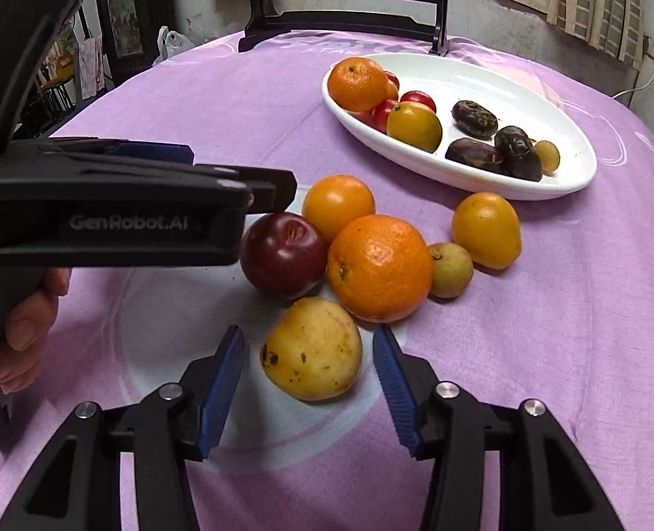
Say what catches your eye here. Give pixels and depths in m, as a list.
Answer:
- yellow-orange fruit [486,229]: 0.137 m
- dark red plum [283,252]: 0.125 m
- spotted yellow fruit [312,350]: 0.101 m
- small brownish fruit [451,270]: 0.128 m

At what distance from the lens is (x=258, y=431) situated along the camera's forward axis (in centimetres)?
11.0

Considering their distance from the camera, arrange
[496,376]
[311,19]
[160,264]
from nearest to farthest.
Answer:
[160,264] < [496,376] < [311,19]

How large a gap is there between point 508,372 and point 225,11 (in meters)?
1.606

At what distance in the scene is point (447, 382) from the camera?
80mm

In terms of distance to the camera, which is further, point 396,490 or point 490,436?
point 396,490

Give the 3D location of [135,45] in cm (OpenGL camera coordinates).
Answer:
(-99.4, 115.1, -107.5)

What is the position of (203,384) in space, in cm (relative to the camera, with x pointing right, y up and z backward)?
(-3.6, -3.5, -8.0)

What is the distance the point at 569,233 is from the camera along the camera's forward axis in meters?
0.164

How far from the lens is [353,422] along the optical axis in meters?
0.112

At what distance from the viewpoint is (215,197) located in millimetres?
64

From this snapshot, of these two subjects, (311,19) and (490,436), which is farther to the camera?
(311,19)

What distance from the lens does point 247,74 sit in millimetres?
337

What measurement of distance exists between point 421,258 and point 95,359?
166 mm

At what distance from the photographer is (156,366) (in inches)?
4.90

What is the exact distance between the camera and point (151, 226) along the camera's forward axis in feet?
0.203

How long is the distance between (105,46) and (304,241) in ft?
6.847

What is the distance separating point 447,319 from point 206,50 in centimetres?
58.5
